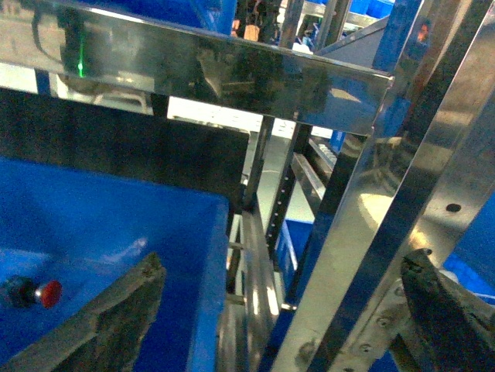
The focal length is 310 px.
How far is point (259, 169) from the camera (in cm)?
98.7
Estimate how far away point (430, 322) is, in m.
0.08
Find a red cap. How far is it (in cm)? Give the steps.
Pixel: (52, 291)
Endpoints: (48, 307), (54, 280)
Size in the image = sqrt((54 - 48)^2 + (307 - 280)^2) = 28 px
Actual size ≈ 3.7 cm
Distance = focal length * actual size / size in the image = 310 * 3.7 / 28 = 41.0 cm
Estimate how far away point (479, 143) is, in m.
0.23
